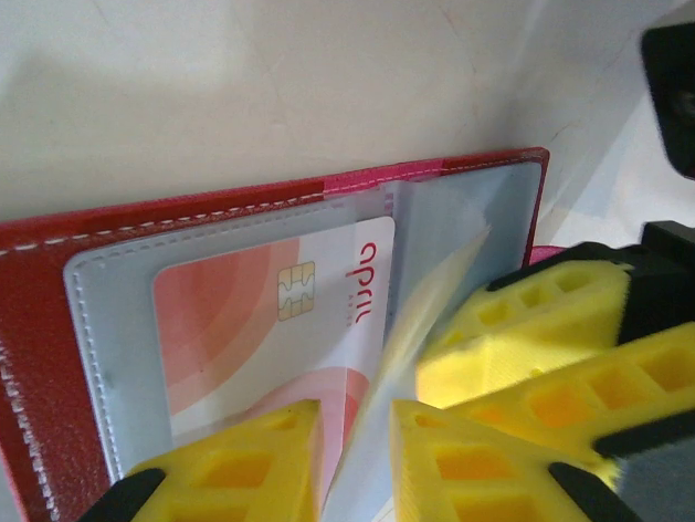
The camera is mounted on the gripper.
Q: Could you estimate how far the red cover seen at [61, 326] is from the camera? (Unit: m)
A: ~0.061 metres
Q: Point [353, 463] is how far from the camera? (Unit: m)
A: ~0.128 metres
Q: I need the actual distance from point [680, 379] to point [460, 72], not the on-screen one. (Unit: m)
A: ~0.084 metres
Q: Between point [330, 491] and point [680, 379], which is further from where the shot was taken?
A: Point [330, 491]
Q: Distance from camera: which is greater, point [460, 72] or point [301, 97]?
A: Point [460, 72]
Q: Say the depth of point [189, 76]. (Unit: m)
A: ~0.066 metres
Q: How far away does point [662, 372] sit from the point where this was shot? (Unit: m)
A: ~0.089 metres
